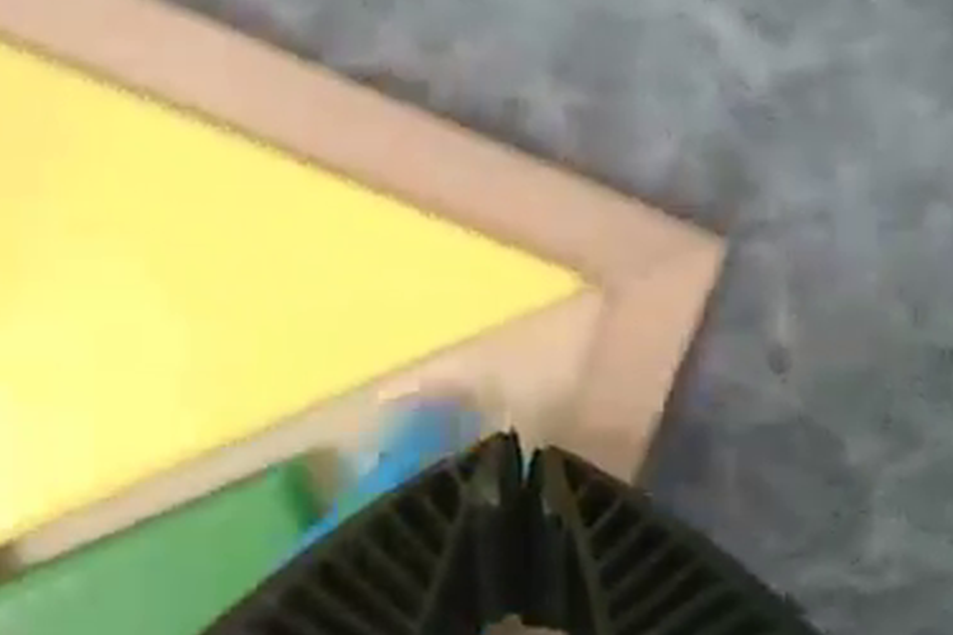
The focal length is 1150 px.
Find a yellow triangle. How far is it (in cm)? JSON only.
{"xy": [105, 288], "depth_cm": 12.1}
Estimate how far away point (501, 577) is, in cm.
11.6
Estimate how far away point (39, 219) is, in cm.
12.0
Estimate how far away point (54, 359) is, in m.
0.120
